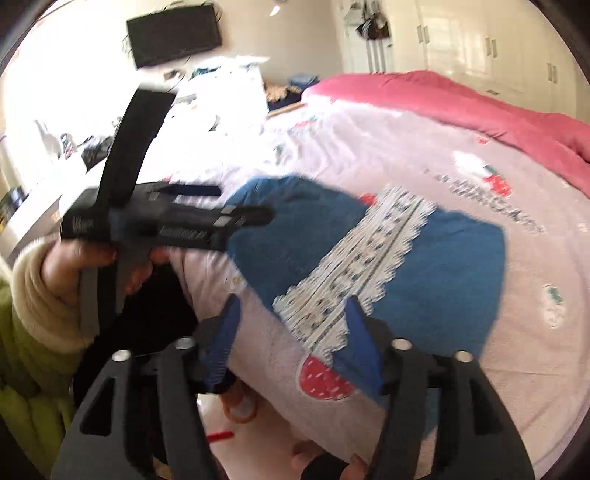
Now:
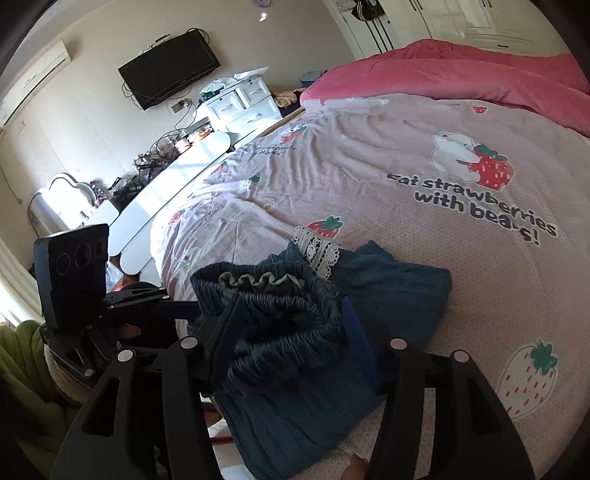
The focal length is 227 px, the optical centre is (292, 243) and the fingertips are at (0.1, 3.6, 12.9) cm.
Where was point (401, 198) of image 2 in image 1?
[440, 188]
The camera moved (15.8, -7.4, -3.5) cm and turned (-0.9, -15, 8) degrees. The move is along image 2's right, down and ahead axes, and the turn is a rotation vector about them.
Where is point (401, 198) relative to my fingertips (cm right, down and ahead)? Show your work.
Same point in image 1: (440, 188)
Lens distortion: too large to triangulate
Depth ≈ 27.1 cm
Right of the camera ≈ 14.4 cm
Down from the camera ≈ -5.9 cm
Offset = (right, down, depth) - fingertips = (14.4, -5.9, 27.1) - (0.1, 3.6, 12.9) = (14.3, -9.5, 14.2) cm
Would closing now pinch that exact spot? no
